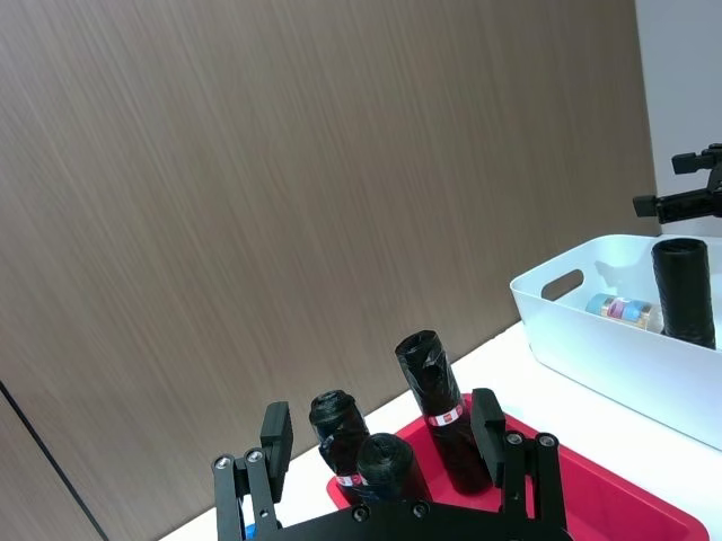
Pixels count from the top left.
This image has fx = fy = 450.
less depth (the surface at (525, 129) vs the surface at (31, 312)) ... the surface at (31, 312)
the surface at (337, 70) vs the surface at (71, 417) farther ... the surface at (337, 70)
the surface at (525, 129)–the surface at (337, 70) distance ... 0.305 m
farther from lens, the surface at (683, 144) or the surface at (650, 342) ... the surface at (683, 144)
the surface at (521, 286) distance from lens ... 0.588 m
